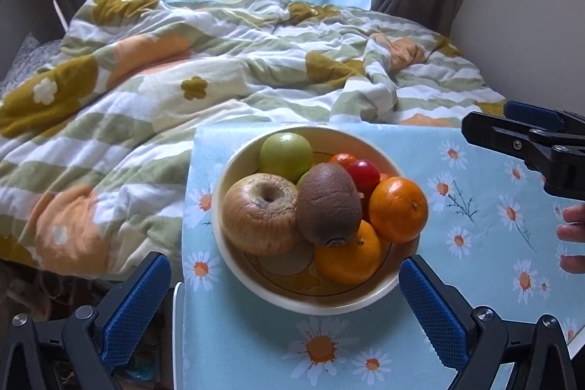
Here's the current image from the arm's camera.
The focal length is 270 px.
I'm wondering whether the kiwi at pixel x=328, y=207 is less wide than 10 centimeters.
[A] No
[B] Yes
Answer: [B]
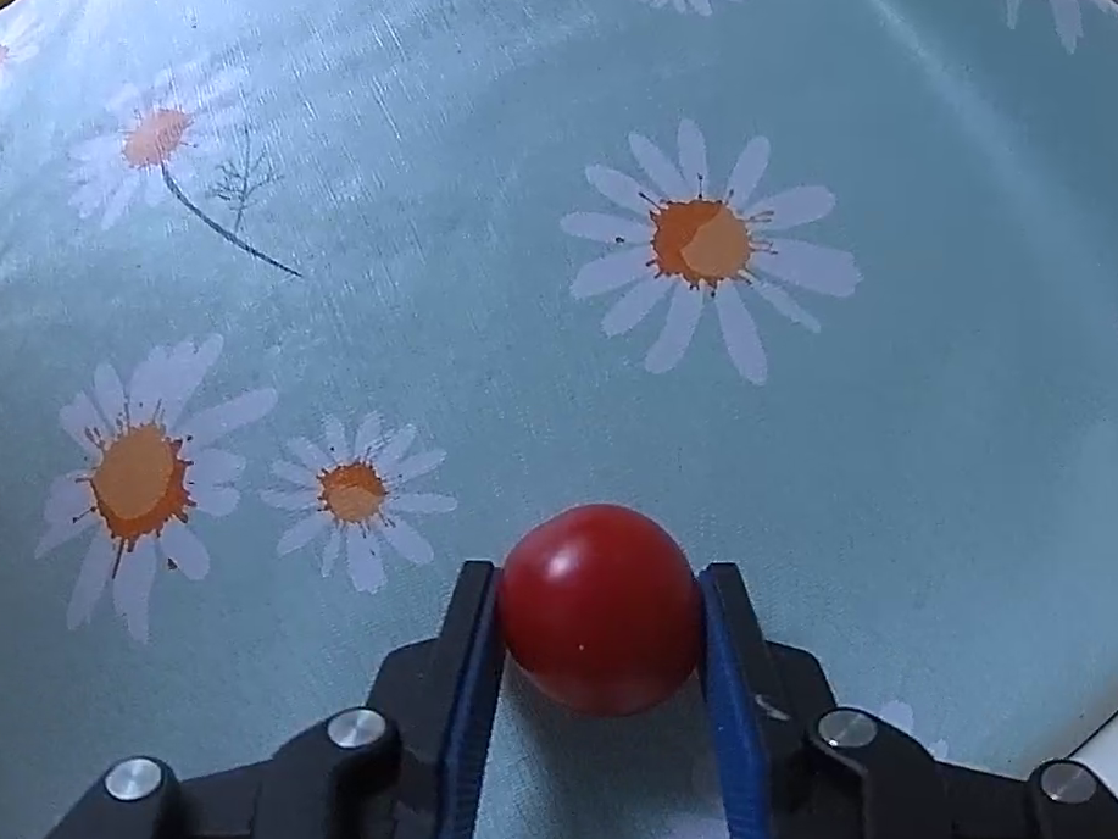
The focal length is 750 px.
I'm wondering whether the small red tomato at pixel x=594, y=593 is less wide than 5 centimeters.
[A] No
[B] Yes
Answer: [B]
